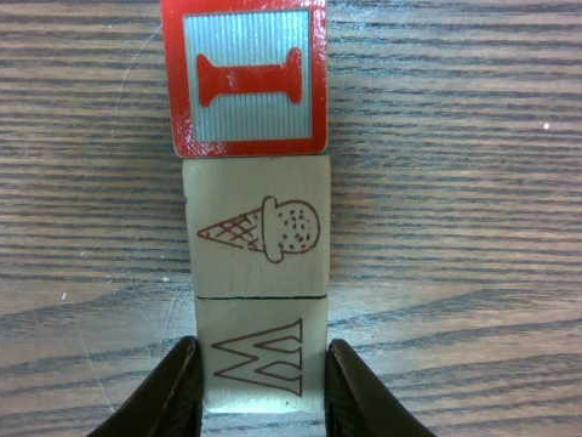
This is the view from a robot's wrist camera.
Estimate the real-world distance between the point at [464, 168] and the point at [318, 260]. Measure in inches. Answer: roughly 2.1 inches
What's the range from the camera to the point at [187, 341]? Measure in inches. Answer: roughly 3.5 inches
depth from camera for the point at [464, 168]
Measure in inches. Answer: roughly 4.3 inches
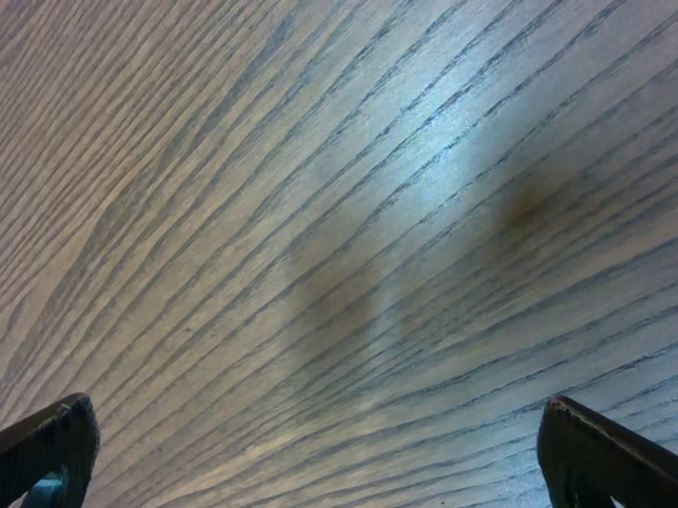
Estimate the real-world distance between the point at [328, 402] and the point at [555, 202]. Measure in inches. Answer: roughly 4.1 inches
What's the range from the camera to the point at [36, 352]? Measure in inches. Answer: roughly 8.8 inches
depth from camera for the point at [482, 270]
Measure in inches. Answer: roughly 5.7 inches
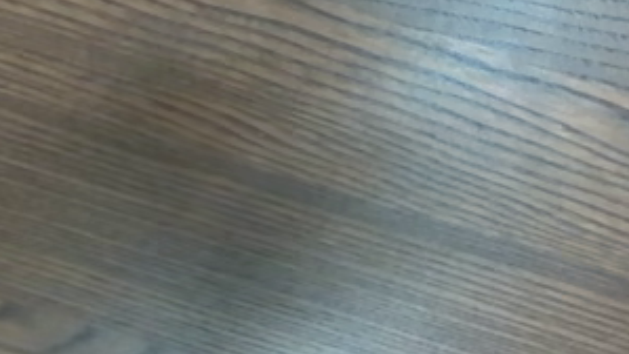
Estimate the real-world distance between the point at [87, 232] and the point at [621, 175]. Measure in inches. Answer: roughly 9.0 inches
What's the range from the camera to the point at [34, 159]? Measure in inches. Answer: roughly 11.4 inches
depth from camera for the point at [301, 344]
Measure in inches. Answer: roughly 11.9 inches
